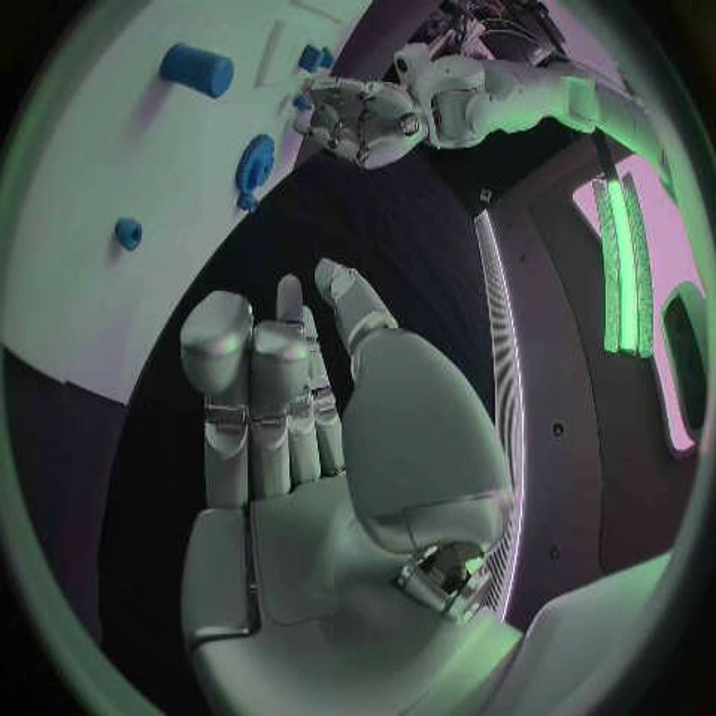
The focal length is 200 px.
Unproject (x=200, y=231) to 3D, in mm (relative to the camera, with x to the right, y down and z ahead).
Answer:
(-154, -102, 155)

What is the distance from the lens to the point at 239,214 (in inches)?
8.56

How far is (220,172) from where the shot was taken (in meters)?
0.132

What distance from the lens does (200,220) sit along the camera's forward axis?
0.145 metres

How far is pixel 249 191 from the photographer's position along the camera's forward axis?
18.5 centimetres

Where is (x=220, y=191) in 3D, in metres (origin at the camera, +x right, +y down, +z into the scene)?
(-0.133, -0.133, 0.150)

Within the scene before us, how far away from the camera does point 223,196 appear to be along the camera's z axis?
159 millimetres

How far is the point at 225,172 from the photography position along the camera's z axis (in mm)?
140

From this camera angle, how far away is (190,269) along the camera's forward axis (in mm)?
169

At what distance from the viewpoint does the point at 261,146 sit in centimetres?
15.4

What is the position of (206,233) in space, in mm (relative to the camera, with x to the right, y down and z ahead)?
(-157, -107, 168)

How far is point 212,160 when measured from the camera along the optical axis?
11.3cm
